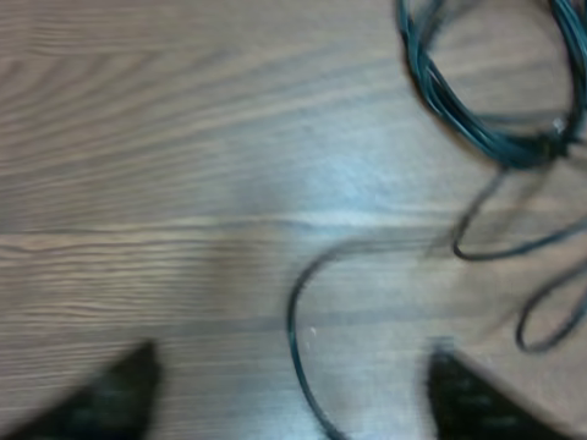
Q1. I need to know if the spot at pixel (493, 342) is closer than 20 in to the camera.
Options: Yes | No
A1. Yes

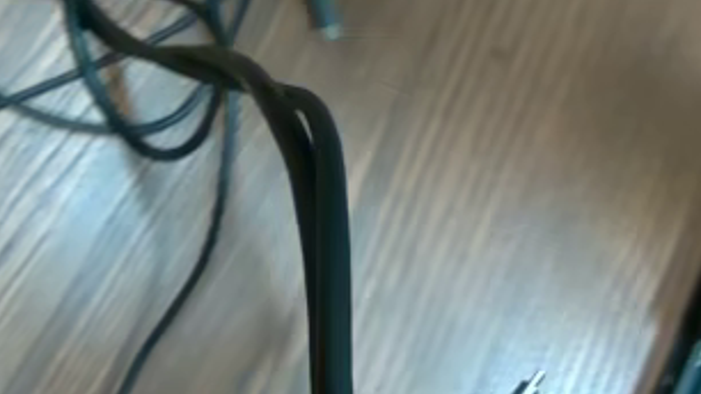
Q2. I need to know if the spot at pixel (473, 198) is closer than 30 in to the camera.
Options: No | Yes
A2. Yes

